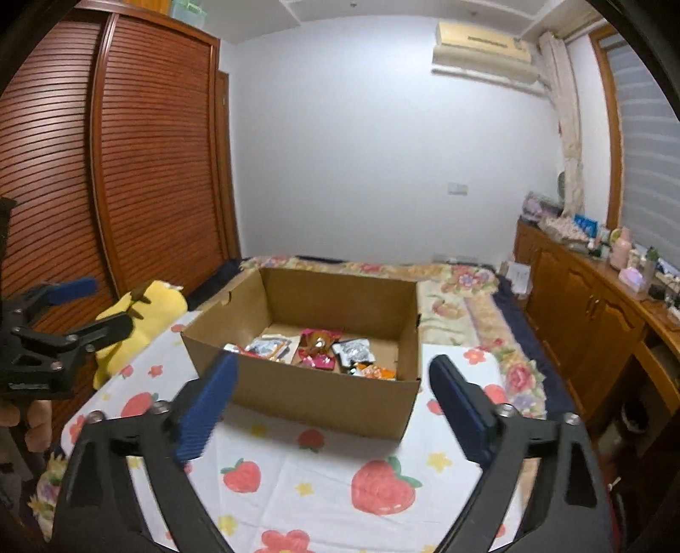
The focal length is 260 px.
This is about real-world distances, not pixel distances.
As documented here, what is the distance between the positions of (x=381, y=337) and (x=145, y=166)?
1008 millimetres

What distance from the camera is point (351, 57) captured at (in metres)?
1.529

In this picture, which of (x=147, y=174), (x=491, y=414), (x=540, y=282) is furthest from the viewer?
(x=540, y=282)

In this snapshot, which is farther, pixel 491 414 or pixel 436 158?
pixel 436 158

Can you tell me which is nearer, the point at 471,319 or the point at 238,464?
the point at 238,464

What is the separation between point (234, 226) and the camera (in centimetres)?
230.7

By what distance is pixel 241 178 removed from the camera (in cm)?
218.9

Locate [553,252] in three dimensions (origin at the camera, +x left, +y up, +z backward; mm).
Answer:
(-1438, 192, -1252)

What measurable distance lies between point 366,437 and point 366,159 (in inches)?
79.02

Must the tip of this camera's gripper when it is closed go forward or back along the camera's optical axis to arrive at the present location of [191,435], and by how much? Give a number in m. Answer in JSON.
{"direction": "back", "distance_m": 0.066}

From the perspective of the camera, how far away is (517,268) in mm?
1690

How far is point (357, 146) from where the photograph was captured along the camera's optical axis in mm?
1878

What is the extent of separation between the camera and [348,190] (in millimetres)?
2055

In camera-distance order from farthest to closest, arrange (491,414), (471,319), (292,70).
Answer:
(292,70) > (471,319) > (491,414)

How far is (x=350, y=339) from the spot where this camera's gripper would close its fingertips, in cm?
35.6

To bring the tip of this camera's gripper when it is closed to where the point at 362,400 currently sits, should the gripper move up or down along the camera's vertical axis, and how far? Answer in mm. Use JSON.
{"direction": "down", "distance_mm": 91}

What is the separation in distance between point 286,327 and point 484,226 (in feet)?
6.649

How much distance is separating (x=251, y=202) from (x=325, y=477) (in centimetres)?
236.7

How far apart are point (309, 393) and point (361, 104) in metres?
2.105

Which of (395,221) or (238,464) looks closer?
(238,464)

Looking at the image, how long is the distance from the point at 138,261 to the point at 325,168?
1.635 metres

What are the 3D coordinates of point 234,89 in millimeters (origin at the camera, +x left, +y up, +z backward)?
(910, 1773, -1805)

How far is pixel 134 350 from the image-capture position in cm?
59.5

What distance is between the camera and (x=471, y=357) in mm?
417

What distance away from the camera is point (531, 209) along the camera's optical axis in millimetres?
1587

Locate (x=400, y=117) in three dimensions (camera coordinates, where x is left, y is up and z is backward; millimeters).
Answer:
(-523, 1274, -1694)

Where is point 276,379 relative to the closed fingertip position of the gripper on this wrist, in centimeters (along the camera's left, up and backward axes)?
(6.7, -7.5, -15.0)
